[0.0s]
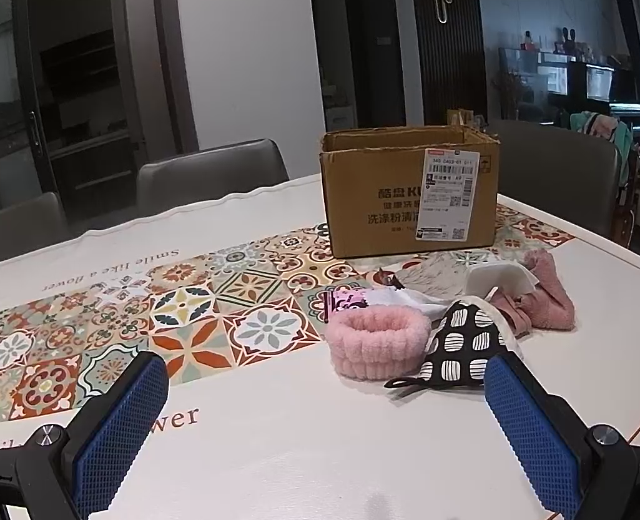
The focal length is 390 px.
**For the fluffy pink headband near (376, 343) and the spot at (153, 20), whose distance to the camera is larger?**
the spot at (153, 20)

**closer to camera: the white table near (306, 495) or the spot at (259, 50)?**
the white table near (306, 495)

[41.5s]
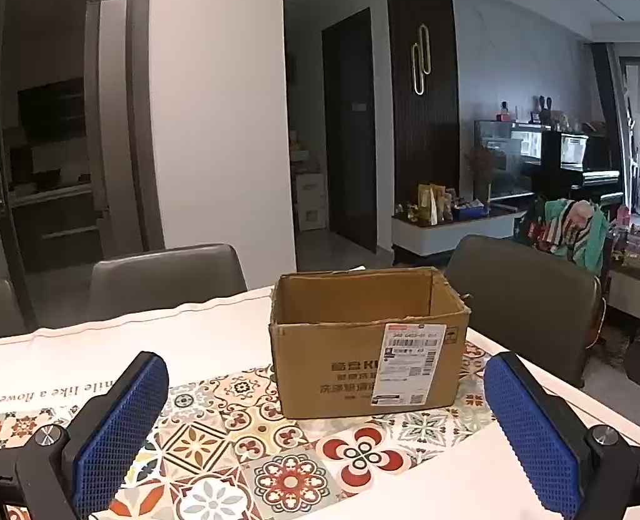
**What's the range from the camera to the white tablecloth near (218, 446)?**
roughly 43.2 cm

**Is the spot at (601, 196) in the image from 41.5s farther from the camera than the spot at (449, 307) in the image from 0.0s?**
yes

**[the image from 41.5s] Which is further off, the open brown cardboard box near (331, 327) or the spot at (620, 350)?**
the spot at (620, 350)

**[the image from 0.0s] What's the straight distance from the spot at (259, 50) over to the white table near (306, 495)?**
roughly 166.0 cm

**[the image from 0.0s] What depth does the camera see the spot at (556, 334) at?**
roughly 33.4 cm

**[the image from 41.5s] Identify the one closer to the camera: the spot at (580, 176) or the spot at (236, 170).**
the spot at (236, 170)

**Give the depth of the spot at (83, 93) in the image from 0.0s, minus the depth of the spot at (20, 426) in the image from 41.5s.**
253.9 cm

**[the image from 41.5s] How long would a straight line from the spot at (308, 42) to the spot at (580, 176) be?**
roughly 314.5 cm

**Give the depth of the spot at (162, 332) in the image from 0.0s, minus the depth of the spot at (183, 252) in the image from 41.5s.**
-43.5 cm

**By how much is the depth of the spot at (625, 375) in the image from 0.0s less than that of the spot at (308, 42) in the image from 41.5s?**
333.6 cm

